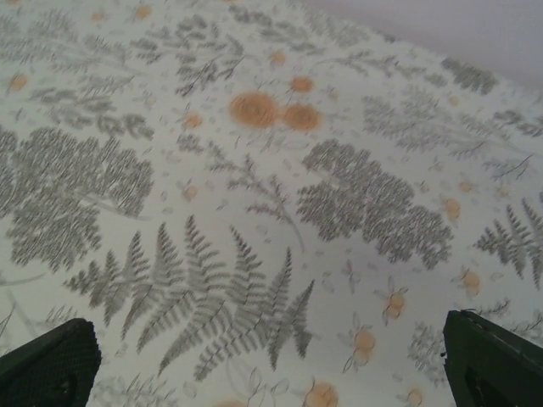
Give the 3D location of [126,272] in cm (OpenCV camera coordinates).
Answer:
(-9.3, 4.4, 23.1)

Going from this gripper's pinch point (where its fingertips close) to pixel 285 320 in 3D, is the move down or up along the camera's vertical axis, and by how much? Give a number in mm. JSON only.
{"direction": "down", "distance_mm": 40}

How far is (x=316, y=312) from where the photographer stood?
235 mm

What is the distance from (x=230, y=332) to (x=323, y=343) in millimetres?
59

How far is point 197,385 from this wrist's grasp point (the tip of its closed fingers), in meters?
0.14

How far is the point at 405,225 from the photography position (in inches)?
10.79

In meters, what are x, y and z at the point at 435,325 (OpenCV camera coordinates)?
(0.109, 0.081, 0.242)

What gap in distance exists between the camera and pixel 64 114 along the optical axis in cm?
28.1

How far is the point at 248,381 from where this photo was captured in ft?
0.69

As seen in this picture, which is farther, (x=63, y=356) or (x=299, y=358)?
(x=299, y=358)

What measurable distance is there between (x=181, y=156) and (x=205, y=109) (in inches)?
1.97

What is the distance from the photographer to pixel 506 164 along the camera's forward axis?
1.032ft

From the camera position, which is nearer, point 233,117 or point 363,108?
point 233,117

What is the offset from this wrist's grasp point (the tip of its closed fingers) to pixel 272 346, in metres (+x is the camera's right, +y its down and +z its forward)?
(0.000, 0.053, 0.127)

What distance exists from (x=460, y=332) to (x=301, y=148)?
0.22 m

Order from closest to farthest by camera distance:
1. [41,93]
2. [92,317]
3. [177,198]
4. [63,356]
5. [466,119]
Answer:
[63,356] < [92,317] < [177,198] < [41,93] < [466,119]

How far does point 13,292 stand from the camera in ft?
0.71

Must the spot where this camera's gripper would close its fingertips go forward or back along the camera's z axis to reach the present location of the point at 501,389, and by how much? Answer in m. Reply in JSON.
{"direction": "back", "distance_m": 0.020}

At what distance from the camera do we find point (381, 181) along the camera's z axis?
290mm

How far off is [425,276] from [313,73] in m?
0.20

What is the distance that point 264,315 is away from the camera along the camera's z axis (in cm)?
23.0

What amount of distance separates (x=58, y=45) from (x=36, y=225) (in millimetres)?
173

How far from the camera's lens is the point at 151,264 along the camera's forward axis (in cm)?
23.6

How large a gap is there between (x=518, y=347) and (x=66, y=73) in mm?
346

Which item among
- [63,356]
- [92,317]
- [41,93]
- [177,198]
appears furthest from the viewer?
[41,93]

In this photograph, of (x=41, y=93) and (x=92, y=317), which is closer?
(x=92, y=317)

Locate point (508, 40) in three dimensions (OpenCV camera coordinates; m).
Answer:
(0.223, -0.153, 0.343)
